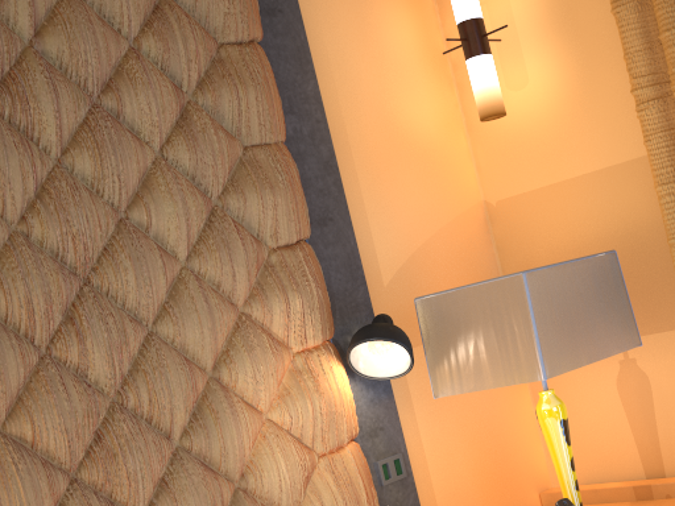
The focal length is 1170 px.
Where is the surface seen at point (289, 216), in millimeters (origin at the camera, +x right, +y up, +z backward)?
(-132, 101, -3287)

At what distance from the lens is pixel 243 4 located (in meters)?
3.33

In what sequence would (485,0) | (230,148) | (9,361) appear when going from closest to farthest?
(9,361)
(230,148)
(485,0)

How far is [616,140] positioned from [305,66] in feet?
3.27

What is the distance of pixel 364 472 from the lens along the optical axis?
3.29 meters

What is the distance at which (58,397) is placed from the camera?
2.71 meters

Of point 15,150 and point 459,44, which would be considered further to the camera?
point 459,44

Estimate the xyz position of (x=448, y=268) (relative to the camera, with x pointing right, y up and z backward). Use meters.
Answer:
(0.37, -0.05, -3.84)

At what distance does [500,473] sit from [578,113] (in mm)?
1202

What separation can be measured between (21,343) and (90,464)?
1.06ft

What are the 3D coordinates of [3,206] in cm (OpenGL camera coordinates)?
(-76, 11, -274)

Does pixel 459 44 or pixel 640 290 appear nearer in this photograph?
pixel 640 290

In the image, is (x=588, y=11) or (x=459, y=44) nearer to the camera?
(x=588, y=11)

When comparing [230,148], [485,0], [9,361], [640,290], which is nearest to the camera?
[9,361]

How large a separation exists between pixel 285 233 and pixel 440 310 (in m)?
0.49

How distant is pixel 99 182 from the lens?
2.92 metres

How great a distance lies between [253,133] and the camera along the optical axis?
3286 millimetres

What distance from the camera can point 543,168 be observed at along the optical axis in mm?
3836

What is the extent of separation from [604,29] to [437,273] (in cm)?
94

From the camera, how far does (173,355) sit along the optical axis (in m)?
2.95

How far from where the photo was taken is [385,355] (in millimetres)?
3316

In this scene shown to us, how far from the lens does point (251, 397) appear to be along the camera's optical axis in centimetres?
310

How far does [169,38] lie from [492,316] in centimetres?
114
